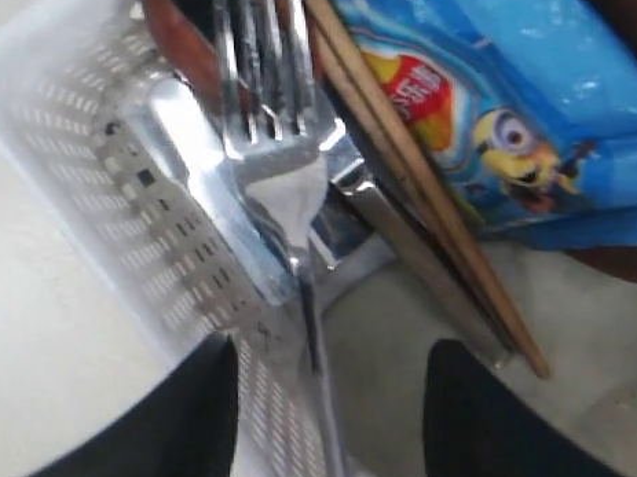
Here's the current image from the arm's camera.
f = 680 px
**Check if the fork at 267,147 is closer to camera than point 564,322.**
yes

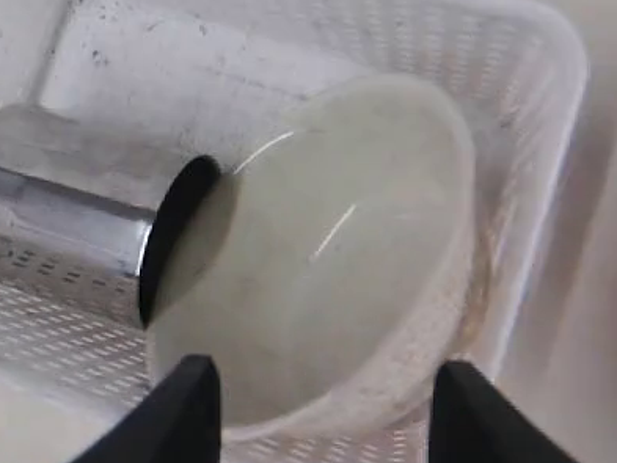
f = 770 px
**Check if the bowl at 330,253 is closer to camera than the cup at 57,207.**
no

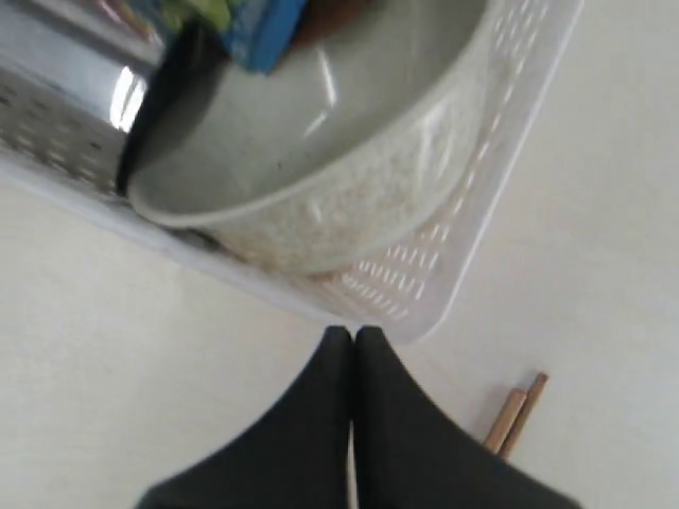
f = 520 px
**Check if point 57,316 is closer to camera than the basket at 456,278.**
yes

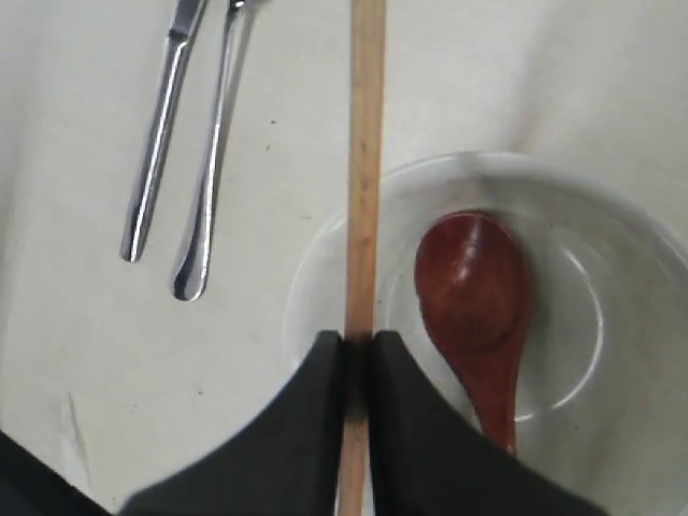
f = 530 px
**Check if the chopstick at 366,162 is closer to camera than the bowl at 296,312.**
yes

